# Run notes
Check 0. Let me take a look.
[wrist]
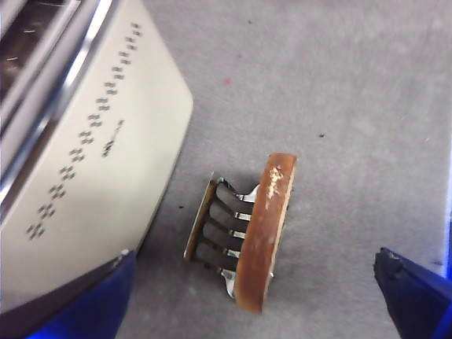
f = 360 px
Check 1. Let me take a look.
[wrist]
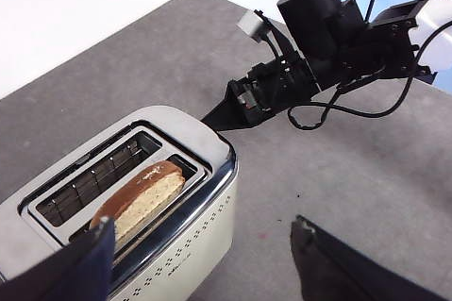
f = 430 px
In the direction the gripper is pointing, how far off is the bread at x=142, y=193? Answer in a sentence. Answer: The along-axis distance from the fingertips to the bread at x=142, y=193 works out to 8.7 inches.
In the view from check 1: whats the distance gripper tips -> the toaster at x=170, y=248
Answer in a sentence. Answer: The distance from the fingertips to the toaster at x=170, y=248 is 11.0 inches.
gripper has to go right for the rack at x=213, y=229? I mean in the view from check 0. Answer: No.
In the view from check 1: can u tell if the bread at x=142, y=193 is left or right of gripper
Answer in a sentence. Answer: The bread at x=142, y=193 lies to the gripper's left.
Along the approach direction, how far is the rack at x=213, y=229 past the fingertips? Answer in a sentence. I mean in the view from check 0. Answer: Depth-wise, along the approach, the rack at x=213, y=229 lies in front of the fingers by 8.2 inches.
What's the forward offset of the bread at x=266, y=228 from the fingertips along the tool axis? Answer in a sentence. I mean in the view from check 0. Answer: The axial distance from the jaws to the bread at x=266, y=228 is 2.8 inches.
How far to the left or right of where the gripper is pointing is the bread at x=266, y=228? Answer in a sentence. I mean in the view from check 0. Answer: The side-to-side move that centers the gripper on the bread at x=266, y=228 is 0.2 inches to the right.
